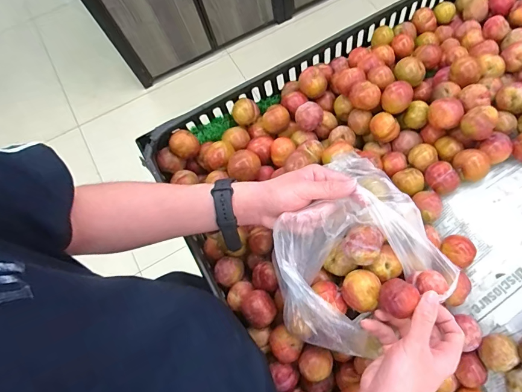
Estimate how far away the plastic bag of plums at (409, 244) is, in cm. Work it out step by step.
Edge pixels: (331, 162), (446, 298)
Real span ~ 20.9 cm
Span in pixels = sqrt((446 - 331)**2 + (298 - 162)**2) = 178 px
Focal length ~ 350 px
Distance = focal length * real span / span in pixels = 350 * 20.9 / 178 = 41.1 cm
